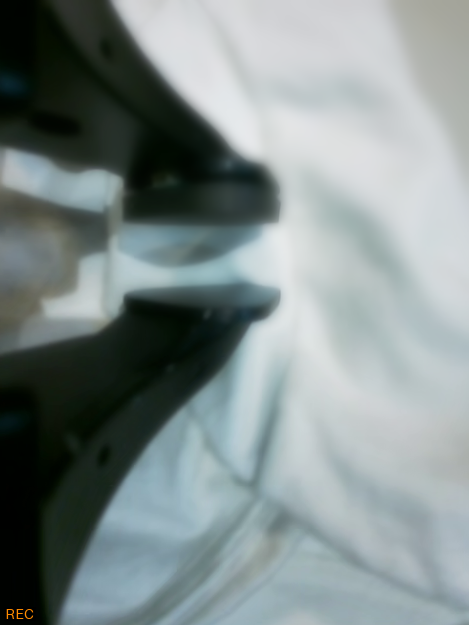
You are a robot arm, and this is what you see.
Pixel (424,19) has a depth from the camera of 0.197 m.
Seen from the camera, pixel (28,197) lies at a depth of 0.140 m.
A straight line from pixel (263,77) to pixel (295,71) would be 0.013 m long.
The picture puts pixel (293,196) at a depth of 0.131 m.
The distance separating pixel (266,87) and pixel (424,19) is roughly 0.143 m.
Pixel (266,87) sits 0.137 m from the camera.
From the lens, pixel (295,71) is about 0.135 m away.
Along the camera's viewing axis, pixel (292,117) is 0.135 m out.
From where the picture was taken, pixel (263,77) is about 0.137 m away.
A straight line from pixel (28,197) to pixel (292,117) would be 0.108 m long.
